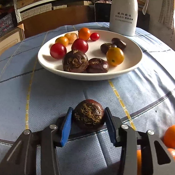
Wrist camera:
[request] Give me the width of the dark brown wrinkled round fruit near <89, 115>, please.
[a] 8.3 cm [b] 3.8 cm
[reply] b
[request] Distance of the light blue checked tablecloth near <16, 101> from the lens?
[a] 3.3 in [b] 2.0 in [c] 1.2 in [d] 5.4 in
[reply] d
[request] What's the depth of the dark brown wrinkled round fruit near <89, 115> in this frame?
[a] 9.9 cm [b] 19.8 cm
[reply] a
